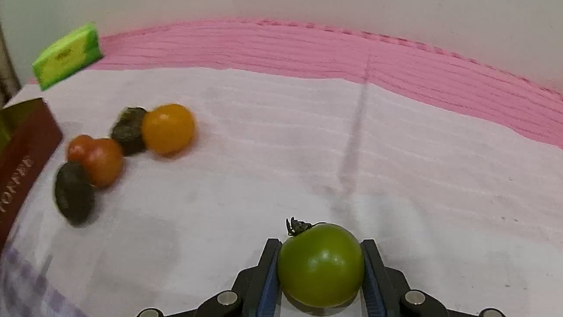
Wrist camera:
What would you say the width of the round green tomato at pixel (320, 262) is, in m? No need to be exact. about 0.03 m
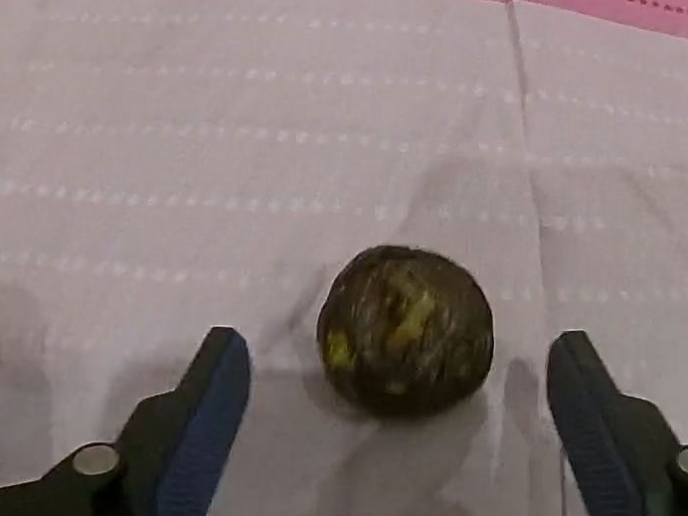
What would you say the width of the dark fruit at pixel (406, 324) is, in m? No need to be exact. about 0.04 m
